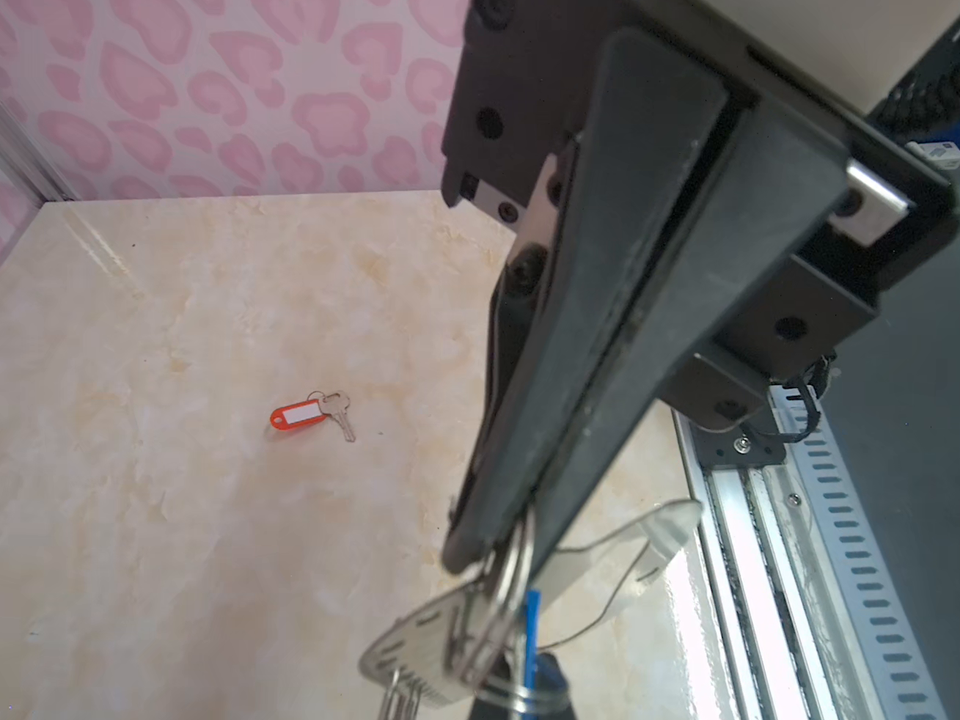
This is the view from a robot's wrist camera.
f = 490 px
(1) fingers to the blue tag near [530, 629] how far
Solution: Around 1.8 centimetres
